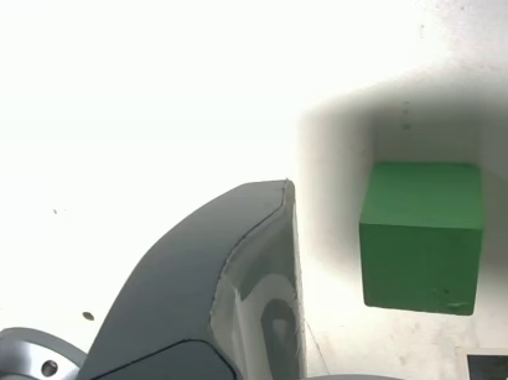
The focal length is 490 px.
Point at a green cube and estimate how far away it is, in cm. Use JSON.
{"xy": [420, 225], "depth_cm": 15.6}
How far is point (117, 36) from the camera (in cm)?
18.5
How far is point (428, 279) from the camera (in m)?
0.168
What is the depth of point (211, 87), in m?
0.188
